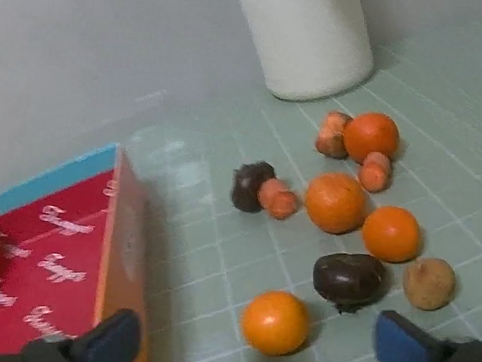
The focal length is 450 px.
Input: The dark fruit @ (349,280) stays put; if you carried the box @ (46,256) there, would you move it right or left across the image?
Output: right
Input: With respect to the camera, is the box @ (46,256) moved farther or closer when it's brought to the dark fruit @ (349,280)?
Output: closer
Input: Is the dark fruit @ (349,280) small enough across to fit between gripper fingers set to 2 centimetres? (yes/no)
Output: no
